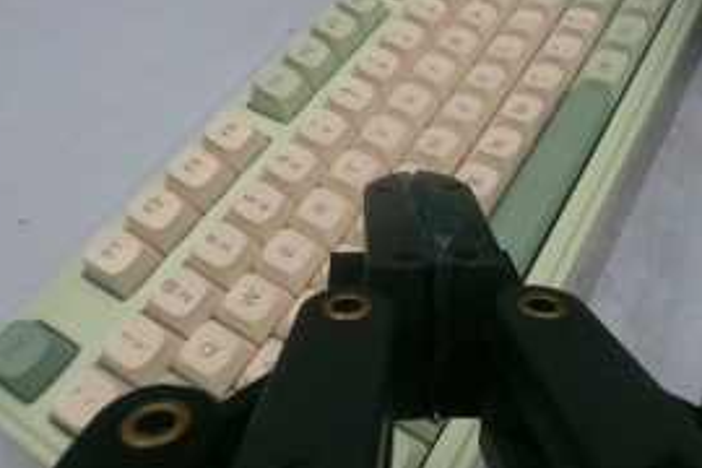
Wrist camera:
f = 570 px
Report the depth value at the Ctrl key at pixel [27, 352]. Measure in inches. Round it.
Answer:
6 inches.
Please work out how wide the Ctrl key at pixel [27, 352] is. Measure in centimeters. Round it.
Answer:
2 centimeters or so.
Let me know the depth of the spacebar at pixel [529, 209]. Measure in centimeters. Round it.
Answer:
It's roughly 18 centimeters from the lens.
